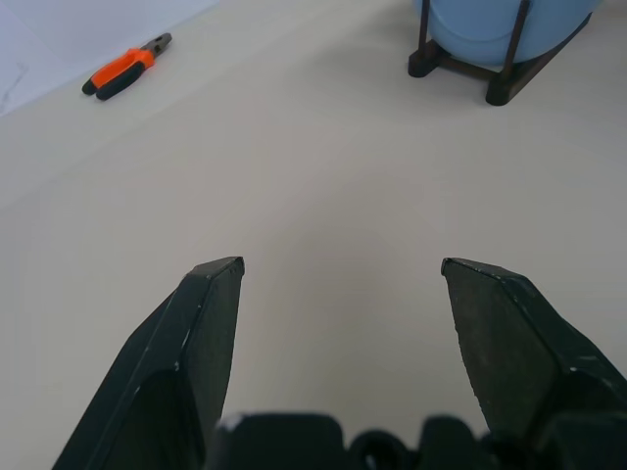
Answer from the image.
1. Would the spot at pixel <197, 15> be farther from the viewpoint than the spot at pixel <236, 308>?
yes
2. What depth does the camera see the spot at pixel <206, 300> at? (Unit: cm)
7.1 cm
3. What's the spatial distance between the spot at pixel <174, 323> and the spot at pixel <197, 15>? (Unit: cm)
66.6 cm
4. If you measured from the camera, would the spot at pixel <174, 323> or the spot at pixel <458, 36> be closer?
the spot at pixel <174, 323>
5. In three-dimensional space, how far apart are the spot at pixel <206, 300> and the spot at pixel <129, 61>? (Unit: cm)
54.4 cm
6. How much is the distance from the spot at pixel <236, 308> to the spot at pixel <457, 285>? (Unit: cm)
5.6 cm
7. Which of these two is further from the camera: the spot at pixel <457, 285>, the spot at pixel <129, 61>?
the spot at pixel <129, 61>
